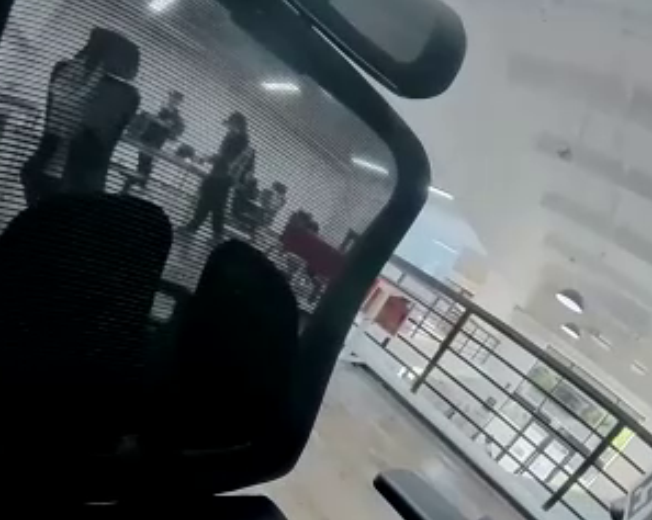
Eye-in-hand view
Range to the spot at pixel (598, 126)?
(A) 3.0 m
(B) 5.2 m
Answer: (A) 3.0 m
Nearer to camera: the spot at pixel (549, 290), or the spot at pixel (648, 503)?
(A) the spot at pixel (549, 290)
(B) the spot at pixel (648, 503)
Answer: (B) the spot at pixel (648, 503)
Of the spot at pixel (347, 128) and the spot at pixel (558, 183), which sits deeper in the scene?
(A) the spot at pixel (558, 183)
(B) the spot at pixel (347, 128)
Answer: (A) the spot at pixel (558, 183)
